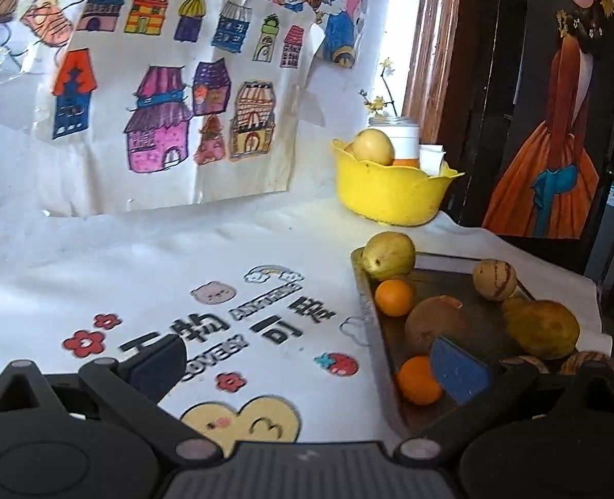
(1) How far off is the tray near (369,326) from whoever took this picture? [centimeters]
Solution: Roughly 29.5 centimeters from the viewpoint.
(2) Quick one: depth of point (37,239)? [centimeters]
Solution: About 29.7 centimeters.
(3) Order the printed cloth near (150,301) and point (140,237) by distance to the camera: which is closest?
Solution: The printed cloth near (150,301) is in front.
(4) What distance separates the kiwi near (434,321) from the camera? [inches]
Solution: Around 10.1 inches.
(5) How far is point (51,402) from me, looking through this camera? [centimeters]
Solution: It's about 6.4 centimeters away.
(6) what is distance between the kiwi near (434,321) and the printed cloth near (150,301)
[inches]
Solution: ~8.7 inches
